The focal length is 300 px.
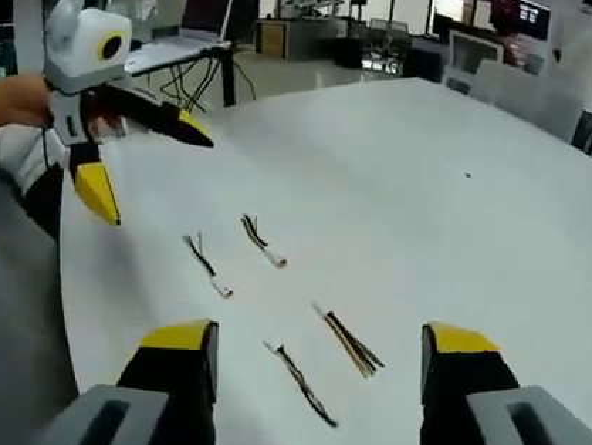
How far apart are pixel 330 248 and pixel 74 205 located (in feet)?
1.249

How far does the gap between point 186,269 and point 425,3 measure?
559.9cm

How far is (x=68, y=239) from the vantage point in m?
0.313

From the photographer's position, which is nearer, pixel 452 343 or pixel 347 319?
pixel 452 343

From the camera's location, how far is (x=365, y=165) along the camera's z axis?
466mm

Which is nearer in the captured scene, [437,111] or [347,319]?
[347,319]

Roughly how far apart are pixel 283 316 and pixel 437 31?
4.777 m

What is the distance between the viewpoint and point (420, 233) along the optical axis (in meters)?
0.344

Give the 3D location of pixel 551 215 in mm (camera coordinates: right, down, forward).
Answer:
(428, -1, 370)

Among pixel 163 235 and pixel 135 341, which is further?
pixel 163 235

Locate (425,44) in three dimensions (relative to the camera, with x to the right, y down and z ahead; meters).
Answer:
(1.821, -2.491, 3.421)

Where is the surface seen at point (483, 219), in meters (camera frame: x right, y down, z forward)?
(0.262, 0.001, 0.364)

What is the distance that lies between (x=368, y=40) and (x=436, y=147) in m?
4.707

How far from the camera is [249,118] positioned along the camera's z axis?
23.91 inches

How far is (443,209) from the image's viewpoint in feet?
1.245

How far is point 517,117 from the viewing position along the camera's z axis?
2.596 ft

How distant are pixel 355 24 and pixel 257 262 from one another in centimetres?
520.8

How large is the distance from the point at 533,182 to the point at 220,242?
56.7 cm

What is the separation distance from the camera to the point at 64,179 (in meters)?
0.420

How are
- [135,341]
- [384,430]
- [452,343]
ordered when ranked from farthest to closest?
[135,341] > [384,430] > [452,343]

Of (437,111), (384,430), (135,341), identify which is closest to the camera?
(384,430)

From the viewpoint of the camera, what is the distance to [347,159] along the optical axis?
47.7 cm

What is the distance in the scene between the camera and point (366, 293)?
279 millimetres
